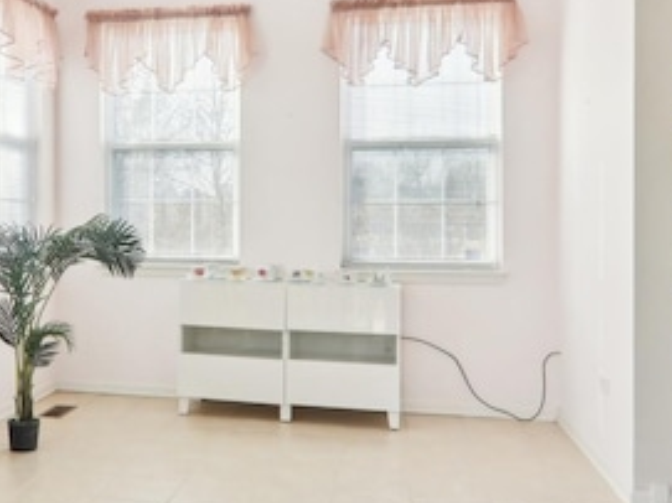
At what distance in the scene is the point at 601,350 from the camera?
3.80 m

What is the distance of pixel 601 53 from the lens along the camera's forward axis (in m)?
3.76

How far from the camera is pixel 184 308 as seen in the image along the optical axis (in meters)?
4.53

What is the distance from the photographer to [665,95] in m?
3.27

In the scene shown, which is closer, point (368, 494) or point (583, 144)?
point (368, 494)

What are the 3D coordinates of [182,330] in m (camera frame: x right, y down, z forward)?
(-0.90, 0.46, 4.55)

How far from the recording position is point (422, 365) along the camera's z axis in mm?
4800

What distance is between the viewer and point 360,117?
15.8ft

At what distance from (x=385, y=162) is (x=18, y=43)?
2207mm

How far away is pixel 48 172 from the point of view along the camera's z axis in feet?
15.5

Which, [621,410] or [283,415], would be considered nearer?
[621,410]

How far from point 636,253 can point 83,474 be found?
242 cm

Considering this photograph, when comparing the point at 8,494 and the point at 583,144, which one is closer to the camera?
the point at 8,494

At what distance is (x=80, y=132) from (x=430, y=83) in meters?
2.14

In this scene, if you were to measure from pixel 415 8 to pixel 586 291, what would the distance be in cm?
180

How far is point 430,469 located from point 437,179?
5.77 ft

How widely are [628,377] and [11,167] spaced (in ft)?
10.8

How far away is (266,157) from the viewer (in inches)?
189

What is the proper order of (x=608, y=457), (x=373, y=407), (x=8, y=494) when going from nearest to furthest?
(x=8, y=494), (x=608, y=457), (x=373, y=407)

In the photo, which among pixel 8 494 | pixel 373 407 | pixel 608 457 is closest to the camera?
pixel 8 494

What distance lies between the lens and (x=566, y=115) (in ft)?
14.7

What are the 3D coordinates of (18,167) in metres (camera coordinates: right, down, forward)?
(-1.86, -0.49, 4.44)

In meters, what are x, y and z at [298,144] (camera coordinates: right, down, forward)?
(-0.24, -0.64, 4.78)
